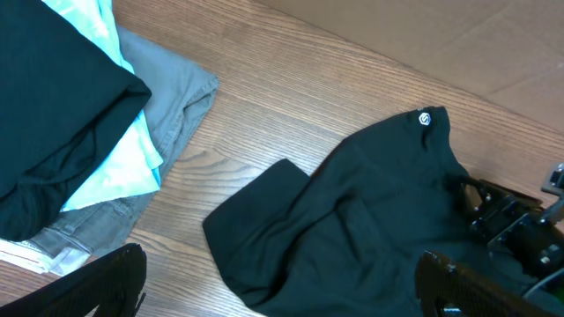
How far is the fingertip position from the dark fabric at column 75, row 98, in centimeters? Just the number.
25.5

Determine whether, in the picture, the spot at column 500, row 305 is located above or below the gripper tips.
below

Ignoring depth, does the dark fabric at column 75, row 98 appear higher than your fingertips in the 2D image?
yes

